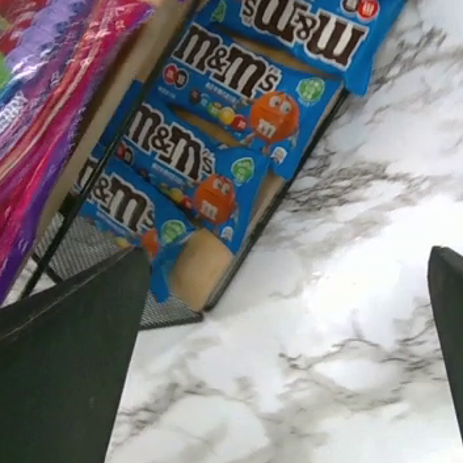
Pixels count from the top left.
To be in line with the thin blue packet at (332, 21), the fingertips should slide 21mm to the right.
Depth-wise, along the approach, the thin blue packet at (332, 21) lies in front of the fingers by 195mm.
